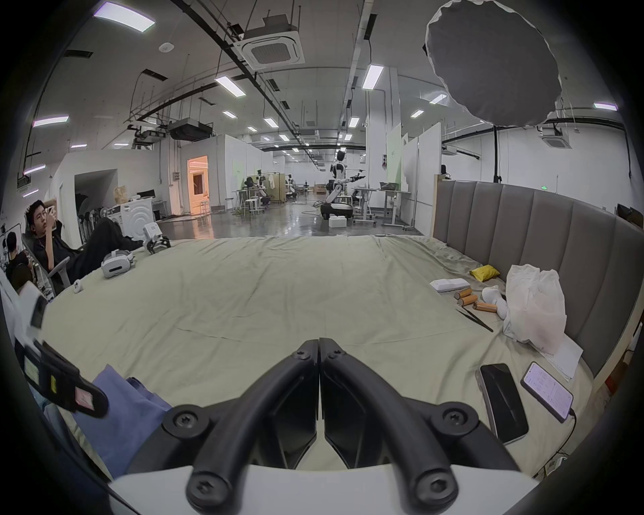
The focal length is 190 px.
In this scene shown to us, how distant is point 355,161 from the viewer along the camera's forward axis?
20.857 feet

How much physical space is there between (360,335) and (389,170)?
4.31m

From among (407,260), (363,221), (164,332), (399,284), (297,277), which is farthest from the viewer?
(363,221)

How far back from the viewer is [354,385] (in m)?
0.06

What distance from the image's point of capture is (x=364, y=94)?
4.80 m

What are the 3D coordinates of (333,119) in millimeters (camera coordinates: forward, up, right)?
(6121, 5353, 453)

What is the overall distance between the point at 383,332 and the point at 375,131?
630.5cm

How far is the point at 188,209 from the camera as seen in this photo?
614.3 cm

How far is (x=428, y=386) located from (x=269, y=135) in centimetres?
828.1

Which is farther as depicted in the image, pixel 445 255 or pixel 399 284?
pixel 445 255

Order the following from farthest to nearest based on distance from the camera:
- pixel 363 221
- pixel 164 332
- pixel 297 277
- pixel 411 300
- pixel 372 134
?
pixel 372 134, pixel 363 221, pixel 297 277, pixel 411 300, pixel 164 332

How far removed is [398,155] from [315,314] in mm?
3931

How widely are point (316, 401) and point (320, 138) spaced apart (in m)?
7.99

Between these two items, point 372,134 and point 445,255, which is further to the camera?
point 372,134

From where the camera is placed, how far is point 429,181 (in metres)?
2.44

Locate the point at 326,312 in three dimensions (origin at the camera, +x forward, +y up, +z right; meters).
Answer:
(0.427, -0.127, 0.009)

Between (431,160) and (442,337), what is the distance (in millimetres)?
2877

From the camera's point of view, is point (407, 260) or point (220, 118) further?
point (220, 118)

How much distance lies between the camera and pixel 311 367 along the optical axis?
0.08 meters

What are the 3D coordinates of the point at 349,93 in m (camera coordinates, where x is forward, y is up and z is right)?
(4.852, 5.569, 0.932)

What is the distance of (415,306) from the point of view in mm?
436

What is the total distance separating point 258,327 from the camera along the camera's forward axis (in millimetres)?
371

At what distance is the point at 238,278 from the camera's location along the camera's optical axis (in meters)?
0.57
